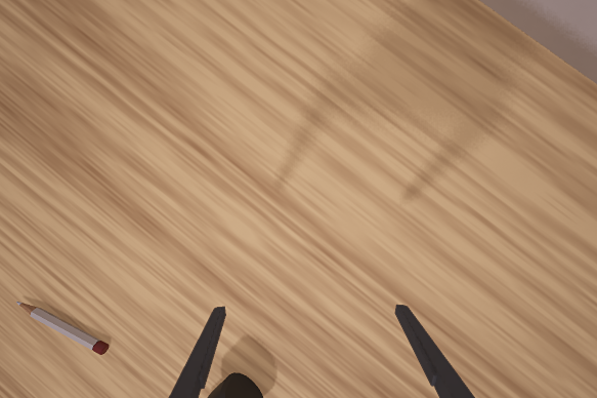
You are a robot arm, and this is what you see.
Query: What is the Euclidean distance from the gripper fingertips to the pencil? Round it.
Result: The fingertips are 9 in from the pencil.
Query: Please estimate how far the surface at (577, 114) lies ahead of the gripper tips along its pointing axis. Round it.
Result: 3 in ahead.
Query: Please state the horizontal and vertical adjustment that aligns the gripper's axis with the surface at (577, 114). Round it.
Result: The offset is 7 in right and 4 in up.
